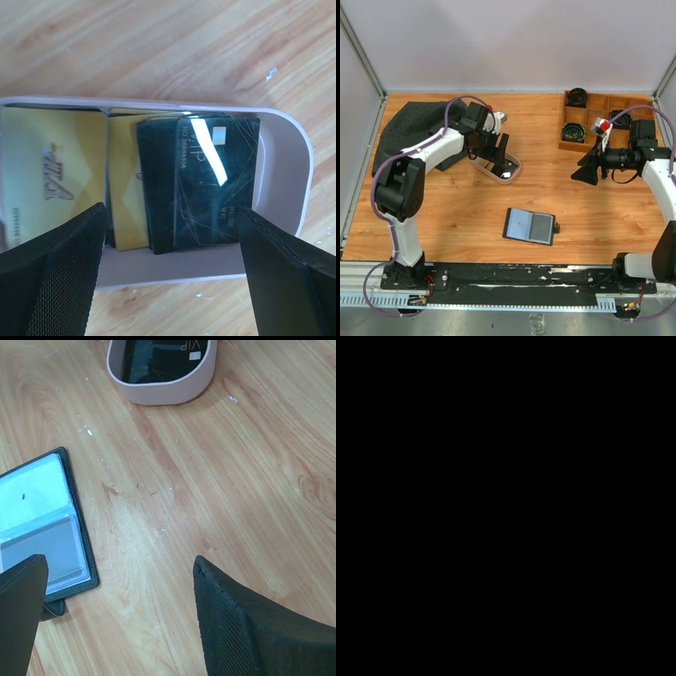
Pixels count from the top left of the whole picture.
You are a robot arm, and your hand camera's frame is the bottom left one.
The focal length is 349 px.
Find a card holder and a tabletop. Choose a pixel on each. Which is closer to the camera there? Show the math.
Card holder: at (36, 524), depth ≈ 35.9 cm
Tabletop: at (276, 529), depth ≈ 29.1 cm
Comparison: 29.1 < 35.9
Closer: tabletop
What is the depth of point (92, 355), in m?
0.407
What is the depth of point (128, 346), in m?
0.370
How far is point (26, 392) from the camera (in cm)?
42.7
